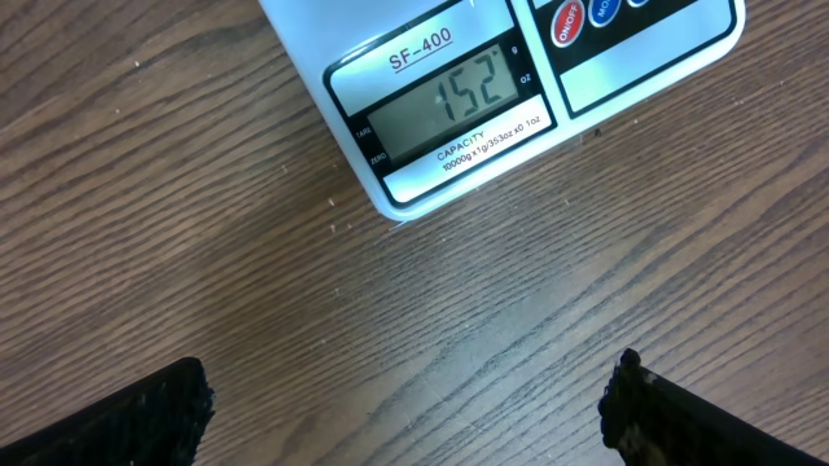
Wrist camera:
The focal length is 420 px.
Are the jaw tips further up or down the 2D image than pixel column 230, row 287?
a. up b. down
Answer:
b
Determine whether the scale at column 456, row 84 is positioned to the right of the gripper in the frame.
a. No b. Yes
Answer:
b
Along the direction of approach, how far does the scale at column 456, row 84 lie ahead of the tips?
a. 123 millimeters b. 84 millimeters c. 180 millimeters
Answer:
b
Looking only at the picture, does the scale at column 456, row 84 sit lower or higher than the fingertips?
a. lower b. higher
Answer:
b
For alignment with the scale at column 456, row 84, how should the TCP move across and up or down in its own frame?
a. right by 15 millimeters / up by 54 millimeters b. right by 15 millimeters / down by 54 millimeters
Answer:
a
